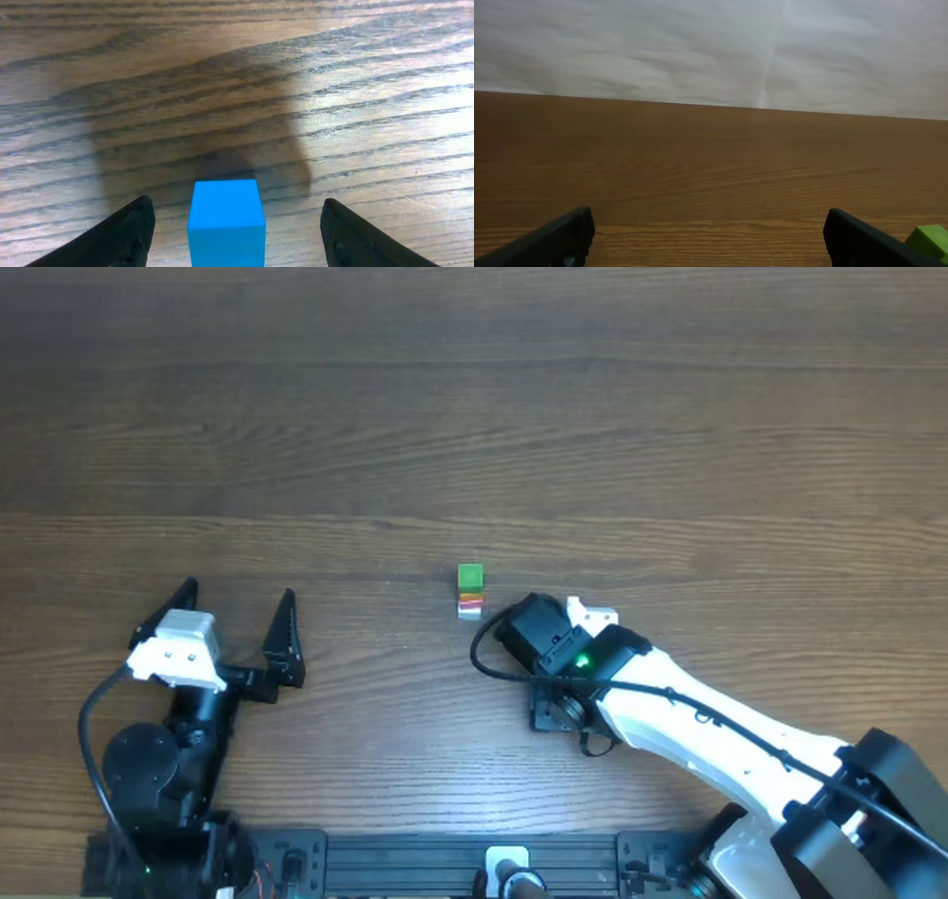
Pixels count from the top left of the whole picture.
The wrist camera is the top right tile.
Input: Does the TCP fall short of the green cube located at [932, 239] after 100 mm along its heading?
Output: No.
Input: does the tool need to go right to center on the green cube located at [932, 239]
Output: Yes.
